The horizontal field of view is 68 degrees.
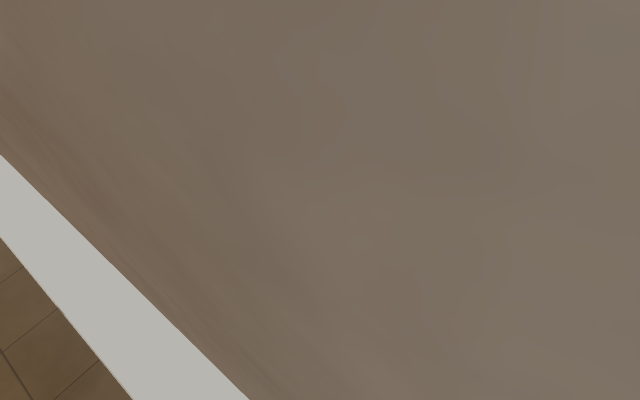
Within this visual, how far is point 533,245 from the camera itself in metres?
0.163

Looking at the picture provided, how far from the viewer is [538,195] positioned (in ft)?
0.484

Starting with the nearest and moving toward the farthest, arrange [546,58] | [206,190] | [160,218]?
1. [546,58]
2. [206,190]
3. [160,218]

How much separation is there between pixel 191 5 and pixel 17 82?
608 mm

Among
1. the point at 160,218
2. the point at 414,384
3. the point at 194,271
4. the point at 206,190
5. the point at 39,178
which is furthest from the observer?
the point at 39,178

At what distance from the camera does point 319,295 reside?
358 millimetres

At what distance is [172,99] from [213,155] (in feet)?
0.146

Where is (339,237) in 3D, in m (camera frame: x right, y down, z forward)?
(0.011, 0.021, 0.268)

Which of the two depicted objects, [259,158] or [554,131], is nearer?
[554,131]

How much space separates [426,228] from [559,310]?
2.30 inches

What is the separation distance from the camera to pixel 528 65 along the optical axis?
12.2 centimetres

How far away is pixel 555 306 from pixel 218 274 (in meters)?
0.449

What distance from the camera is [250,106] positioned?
24.1 centimetres

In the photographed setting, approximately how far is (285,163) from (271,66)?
6.3 centimetres

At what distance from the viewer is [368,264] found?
0.264 metres

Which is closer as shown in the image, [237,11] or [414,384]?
[237,11]

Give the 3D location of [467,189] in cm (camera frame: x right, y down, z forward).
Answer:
(5.2, -0.4, 16.8)

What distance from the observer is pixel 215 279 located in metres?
0.604

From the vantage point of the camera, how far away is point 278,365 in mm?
693

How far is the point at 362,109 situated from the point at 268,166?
104mm

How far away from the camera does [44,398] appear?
5.261 feet

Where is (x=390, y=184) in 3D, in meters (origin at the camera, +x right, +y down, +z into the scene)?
(0.030, -0.007, 0.199)

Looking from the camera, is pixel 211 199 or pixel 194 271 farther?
pixel 194 271
